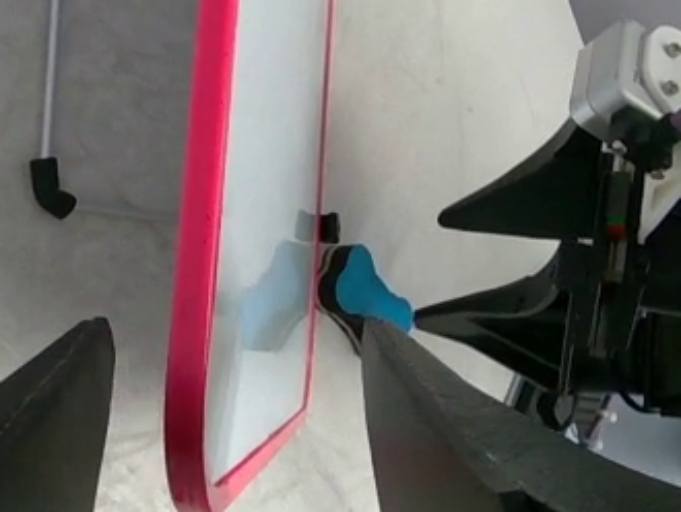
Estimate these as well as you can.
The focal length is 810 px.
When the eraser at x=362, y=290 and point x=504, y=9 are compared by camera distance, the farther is point x=504, y=9.
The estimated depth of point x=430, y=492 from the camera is 10.1 centimetres.
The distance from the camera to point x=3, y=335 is 29.4 centimetres.
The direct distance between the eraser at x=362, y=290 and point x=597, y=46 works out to 18.4 centimetres.
